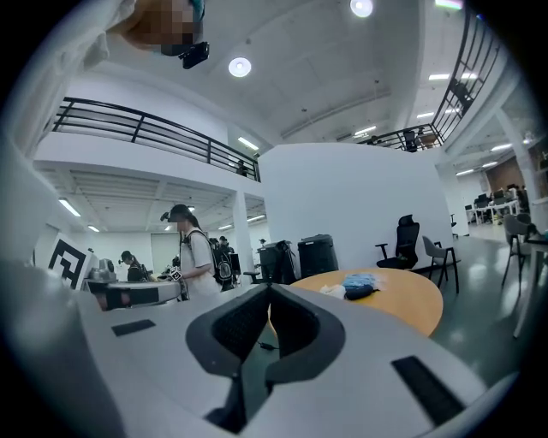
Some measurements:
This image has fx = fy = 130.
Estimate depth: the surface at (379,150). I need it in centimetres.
Around 198.6 centimetres.
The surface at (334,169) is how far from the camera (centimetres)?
Around 248.1 centimetres.
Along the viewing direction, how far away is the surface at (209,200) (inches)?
Around 135.5 inches.
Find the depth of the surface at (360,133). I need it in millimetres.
Around 5315 millimetres.
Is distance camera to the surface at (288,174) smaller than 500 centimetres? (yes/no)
Yes.
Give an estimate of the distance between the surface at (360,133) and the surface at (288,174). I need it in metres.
Around 5.970 metres.
